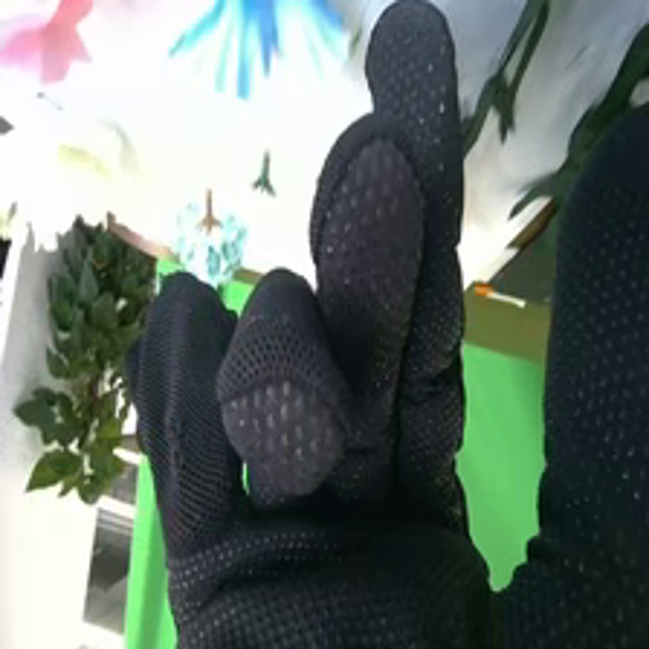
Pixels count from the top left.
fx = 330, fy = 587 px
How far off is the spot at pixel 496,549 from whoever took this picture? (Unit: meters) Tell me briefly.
Estimated at 1.08 m.
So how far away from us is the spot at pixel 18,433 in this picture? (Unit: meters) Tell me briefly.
Estimated at 2.32 m.
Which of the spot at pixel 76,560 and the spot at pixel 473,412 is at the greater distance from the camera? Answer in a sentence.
The more distant is the spot at pixel 76,560.
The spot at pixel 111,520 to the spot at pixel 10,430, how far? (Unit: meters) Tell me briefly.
Around 1.98 m.
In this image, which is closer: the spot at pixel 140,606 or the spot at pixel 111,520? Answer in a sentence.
That would be the spot at pixel 140,606.
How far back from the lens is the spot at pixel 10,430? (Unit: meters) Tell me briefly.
Estimated at 2.26 m.
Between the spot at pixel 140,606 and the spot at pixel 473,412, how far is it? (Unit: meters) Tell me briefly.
Just about 1.27 m.
